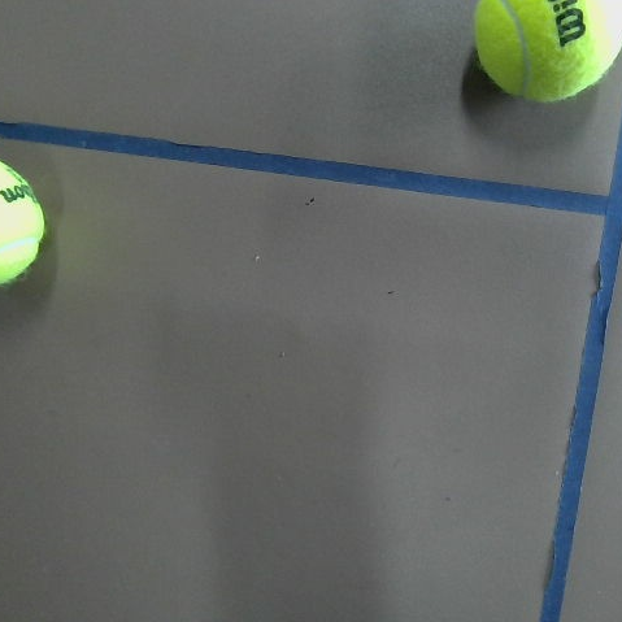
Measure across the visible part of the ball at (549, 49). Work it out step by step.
Physical size ~ 6.2 cm
Edge pixels: (477, 49), (620, 49)
Size in the image = 620 - 477 = 143 px
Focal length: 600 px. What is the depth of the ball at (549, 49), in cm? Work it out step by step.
Distance = focal length * physical size / size in the image = 600 * 6.2 / 143 = 26.0 cm
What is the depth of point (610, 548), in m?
0.319
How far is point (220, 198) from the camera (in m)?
0.327
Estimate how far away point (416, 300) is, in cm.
32.1
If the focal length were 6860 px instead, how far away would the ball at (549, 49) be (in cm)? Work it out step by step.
Distance = focal length * physical size / size in the image = 6860 * 6.2 / 143 = 297.4 cm
